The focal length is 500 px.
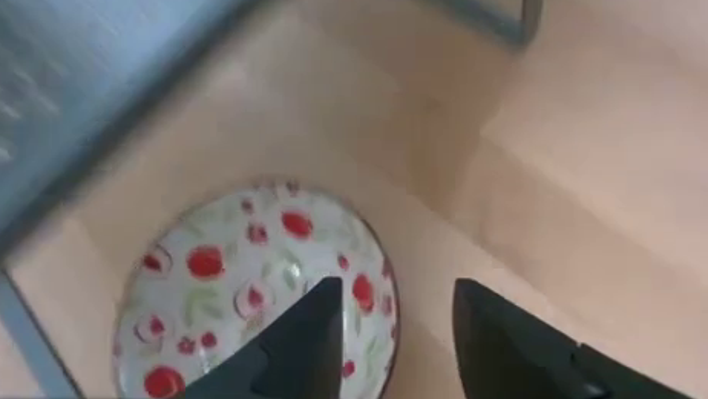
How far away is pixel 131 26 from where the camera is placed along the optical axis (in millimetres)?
161

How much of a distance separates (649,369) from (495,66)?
0.601ft

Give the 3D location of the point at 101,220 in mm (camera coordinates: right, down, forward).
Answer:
(-177, 15, 350)

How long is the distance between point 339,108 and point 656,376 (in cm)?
22.7

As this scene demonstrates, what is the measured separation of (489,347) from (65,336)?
1.034 ft

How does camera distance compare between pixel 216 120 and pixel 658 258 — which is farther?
pixel 216 120

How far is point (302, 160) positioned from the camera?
1.040ft

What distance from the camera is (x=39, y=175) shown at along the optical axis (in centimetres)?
14.4

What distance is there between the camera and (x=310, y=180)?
1.015 feet

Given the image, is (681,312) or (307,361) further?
(681,312)

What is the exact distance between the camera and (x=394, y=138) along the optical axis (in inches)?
11.89

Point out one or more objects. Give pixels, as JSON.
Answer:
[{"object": "speckled bowl", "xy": [259, 310]}]

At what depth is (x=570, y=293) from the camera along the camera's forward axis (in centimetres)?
23.3

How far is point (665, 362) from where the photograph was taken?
21.0 centimetres

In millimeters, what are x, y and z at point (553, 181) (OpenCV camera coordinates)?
(104, -9, 259)

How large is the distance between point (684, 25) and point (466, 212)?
0.523 ft

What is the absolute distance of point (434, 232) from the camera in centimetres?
26.7

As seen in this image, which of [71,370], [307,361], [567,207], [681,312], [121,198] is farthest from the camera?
[121,198]
